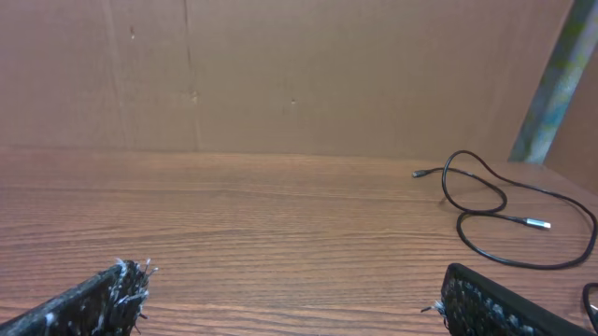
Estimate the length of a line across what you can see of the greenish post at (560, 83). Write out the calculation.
True size: about 6.9 cm
Endpoints: (542, 75), (574, 89)
Size in the image = sqrt((574 - 542)^2 + (89 - 75)^2) = 35 px
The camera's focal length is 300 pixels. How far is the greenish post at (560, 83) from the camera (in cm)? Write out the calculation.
Depth = focal length * true size / size in the image = 300 * 6.9 / 35 = 59.1 cm
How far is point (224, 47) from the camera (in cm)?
55.4
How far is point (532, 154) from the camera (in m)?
0.659
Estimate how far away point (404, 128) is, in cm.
62.5
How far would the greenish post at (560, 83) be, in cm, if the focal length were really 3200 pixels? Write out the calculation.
Depth = focal length * true size / size in the image = 3200 * 6.9 / 35 = 630.9 cm
